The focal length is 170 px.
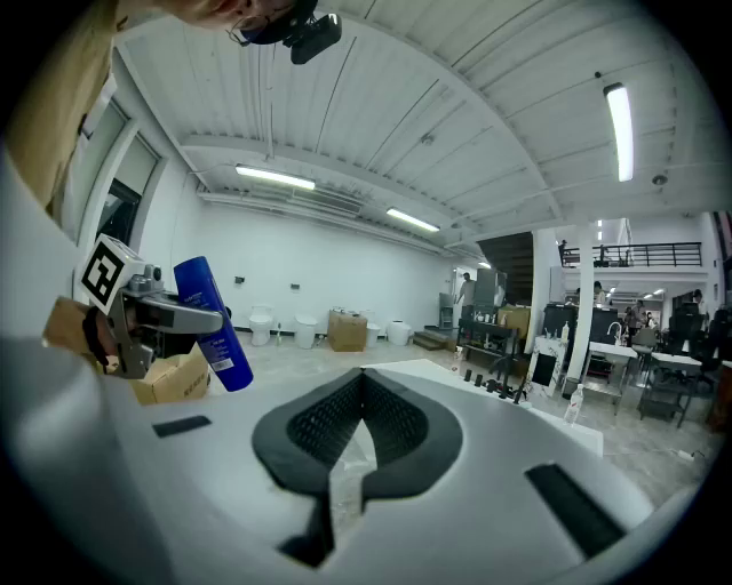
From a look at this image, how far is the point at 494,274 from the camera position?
3092 millimetres

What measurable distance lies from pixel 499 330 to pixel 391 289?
2547 mm

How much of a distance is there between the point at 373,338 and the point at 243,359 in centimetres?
348.4

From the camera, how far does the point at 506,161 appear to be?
1.443 metres

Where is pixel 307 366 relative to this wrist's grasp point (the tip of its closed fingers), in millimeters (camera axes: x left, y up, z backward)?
(835, -1105, -2171)

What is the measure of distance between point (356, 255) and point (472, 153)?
2.964 meters

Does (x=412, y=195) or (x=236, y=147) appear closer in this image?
(x=236, y=147)

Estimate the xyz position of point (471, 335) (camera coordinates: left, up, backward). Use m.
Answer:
(-2.174, -1.017, -3.138)

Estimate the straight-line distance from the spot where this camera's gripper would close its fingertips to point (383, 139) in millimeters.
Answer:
2307

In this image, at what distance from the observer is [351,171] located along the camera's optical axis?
2126 millimetres

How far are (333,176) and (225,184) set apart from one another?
2.295 metres

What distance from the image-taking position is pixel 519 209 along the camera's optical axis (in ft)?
7.297

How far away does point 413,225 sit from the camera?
390.4 centimetres

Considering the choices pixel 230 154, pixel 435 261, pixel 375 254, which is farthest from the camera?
pixel 435 261

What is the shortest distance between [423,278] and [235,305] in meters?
4.621

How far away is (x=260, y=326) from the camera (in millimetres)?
2533

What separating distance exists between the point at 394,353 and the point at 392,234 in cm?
255.9

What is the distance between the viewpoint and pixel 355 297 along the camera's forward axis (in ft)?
12.926

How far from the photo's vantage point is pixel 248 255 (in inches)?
122.10

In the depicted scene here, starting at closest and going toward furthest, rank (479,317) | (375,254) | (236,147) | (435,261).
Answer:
(236,147)
(479,317)
(375,254)
(435,261)

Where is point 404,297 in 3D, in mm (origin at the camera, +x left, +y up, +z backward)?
(-1009, -309, -4430)

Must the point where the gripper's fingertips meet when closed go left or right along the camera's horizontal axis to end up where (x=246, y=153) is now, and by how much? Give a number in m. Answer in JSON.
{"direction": "left", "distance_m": 1.515}

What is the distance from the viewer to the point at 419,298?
15.123 ft

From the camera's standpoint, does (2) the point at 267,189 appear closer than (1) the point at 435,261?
Yes

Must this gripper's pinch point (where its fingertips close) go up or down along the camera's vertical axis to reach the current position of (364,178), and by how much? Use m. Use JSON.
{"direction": "up", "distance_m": 1.560}

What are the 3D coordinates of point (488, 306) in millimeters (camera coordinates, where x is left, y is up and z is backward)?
(-2543, -434, -3106)

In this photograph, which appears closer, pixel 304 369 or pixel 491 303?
pixel 304 369
